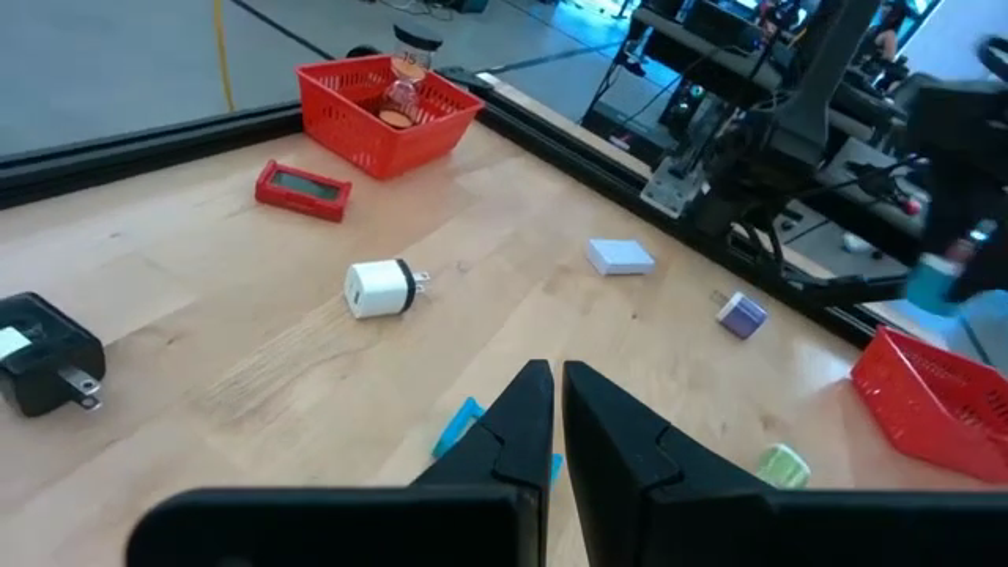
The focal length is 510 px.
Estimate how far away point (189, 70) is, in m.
2.140
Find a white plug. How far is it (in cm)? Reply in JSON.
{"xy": [383, 285], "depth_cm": 30.6}
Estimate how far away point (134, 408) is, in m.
0.226
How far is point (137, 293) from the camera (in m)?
0.269
